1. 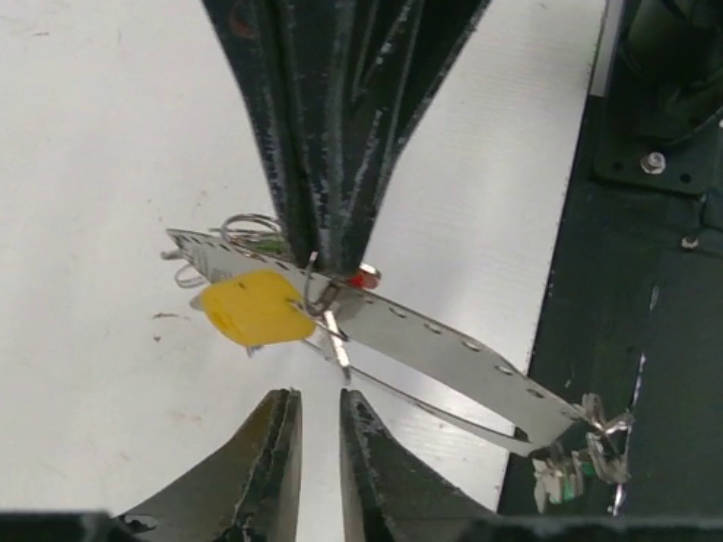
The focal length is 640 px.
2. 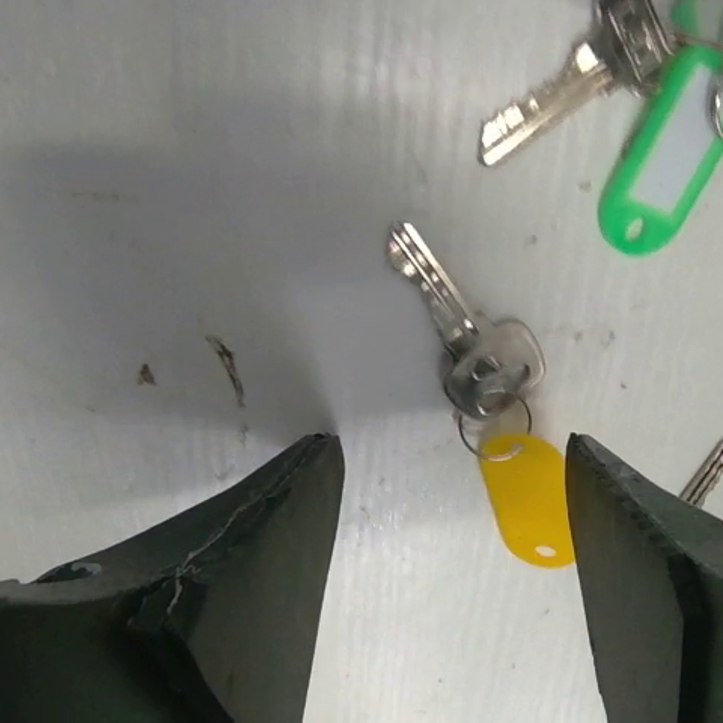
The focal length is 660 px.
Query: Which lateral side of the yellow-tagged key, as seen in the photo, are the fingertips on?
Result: left
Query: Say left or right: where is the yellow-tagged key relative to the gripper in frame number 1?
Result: left
